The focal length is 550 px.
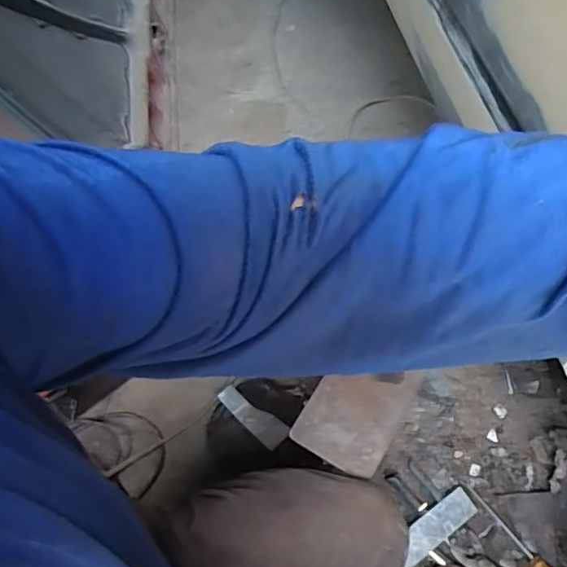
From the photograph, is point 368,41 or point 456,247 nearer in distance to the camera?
point 456,247

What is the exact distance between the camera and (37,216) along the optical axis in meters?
0.234

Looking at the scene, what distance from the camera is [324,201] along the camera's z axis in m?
0.257

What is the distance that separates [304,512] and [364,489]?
8.8 cm

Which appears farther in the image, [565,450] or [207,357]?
[565,450]

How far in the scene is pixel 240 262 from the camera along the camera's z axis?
0.253 metres

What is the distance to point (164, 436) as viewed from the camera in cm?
99.1

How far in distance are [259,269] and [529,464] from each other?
88.2cm

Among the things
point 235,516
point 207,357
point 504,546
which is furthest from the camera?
point 504,546

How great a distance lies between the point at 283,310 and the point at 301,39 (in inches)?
59.63

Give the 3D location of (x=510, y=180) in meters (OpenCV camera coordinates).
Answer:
(0.100, -0.045, 0.241)

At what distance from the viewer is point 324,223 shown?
0.841ft

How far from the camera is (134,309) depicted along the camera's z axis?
9.90 inches

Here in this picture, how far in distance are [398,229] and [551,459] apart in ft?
2.890

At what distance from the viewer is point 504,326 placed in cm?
25.4

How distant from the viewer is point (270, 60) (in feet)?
4.987

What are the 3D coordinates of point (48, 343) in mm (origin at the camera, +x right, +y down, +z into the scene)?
(-110, 28, 262)

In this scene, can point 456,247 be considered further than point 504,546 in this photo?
No

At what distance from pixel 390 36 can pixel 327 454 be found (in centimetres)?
123.8

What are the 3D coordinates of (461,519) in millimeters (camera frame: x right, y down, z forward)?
(292, 387, 882)

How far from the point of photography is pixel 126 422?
1.005 metres

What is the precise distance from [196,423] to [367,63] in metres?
1.087

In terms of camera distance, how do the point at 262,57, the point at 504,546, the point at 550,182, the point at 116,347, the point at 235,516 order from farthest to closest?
the point at 262,57, the point at 504,546, the point at 235,516, the point at 116,347, the point at 550,182
